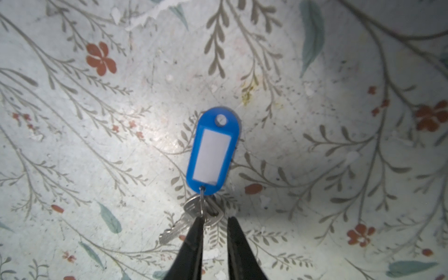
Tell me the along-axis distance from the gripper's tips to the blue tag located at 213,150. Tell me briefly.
About 0.012 m along the axis.

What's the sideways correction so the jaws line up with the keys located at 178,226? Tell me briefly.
About 0.024 m to the left.

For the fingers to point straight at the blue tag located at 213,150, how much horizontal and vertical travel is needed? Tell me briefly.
I'd say 0.000 m to the left and 0.042 m up.

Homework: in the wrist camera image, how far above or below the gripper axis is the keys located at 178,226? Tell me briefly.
Offset is 0.012 m down.

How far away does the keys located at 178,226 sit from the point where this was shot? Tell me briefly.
Depth: 0.106 m.

